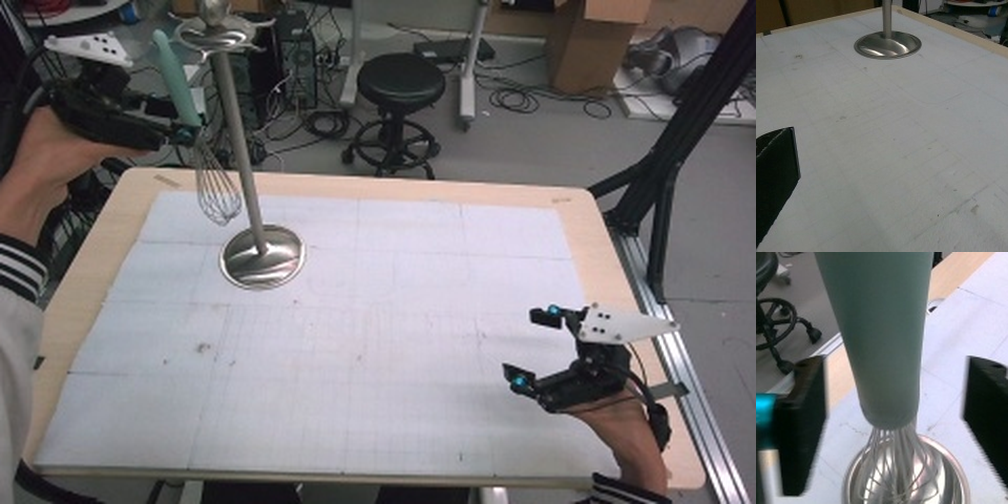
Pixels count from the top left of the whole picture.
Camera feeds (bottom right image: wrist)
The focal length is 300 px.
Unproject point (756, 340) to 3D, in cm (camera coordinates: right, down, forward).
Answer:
(-58.6, -17.4, 138.6)

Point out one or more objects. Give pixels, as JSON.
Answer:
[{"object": "whisk", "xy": [878, 303]}]

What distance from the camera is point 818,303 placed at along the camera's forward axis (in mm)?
1578

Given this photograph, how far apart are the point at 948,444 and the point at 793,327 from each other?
105.8cm

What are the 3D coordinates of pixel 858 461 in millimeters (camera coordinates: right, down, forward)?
(-29, 104, 385)

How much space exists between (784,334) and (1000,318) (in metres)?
0.968

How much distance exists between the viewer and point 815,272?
1746 mm

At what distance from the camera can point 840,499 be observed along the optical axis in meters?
0.365

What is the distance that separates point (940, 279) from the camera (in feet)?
2.008

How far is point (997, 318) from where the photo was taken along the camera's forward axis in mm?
530

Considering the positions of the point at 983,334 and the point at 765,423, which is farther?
the point at 983,334

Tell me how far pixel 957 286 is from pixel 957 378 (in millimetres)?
227

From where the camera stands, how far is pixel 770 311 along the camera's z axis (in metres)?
1.367

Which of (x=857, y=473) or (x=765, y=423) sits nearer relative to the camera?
(x=765, y=423)

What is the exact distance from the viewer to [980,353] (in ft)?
1.593

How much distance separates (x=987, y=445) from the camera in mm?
101

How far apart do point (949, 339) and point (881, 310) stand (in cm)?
40.6

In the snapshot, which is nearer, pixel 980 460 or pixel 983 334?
pixel 980 460
